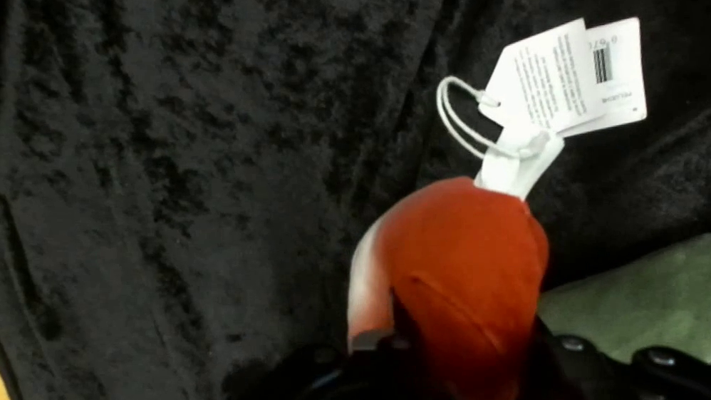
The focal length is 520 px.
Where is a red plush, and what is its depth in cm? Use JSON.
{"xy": [452, 250], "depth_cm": 13.5}
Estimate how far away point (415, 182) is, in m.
0.189
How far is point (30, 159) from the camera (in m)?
0.198
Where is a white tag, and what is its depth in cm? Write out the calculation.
Pixel: (613, 40)
Edge pixels: (595, 27), (603, 128)
Apparent size = sqrt((603 - 595)**2 + (128 - 27)**2) = 101 px
True size ~ 3.3 cm
Distance from the camera = focal length * true size / apparent size = 520 * 3.3 / 101 = 17.0 cm
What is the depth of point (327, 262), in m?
0.202
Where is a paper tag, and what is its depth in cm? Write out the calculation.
Pixel: (541, 83)
Edge pixels: (486, 93), (593, 69)
Apparent size = sqrt((593 - 486)**2 + (93 - 69)**2) = 110 px
True size ~ 3.5 cm
Distance from the camera = focal length * true size / apparent size = 520 * 3.5 / 110 = 16.5 cm
